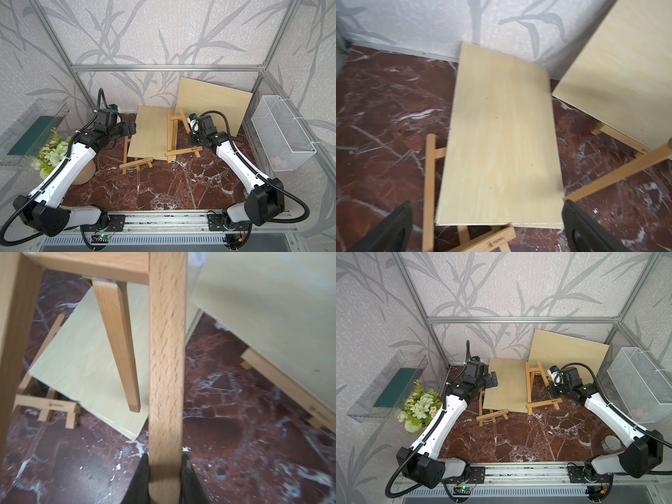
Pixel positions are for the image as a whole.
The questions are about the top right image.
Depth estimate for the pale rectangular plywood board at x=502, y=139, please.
0.380 m
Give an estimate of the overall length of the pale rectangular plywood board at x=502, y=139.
0.447 m
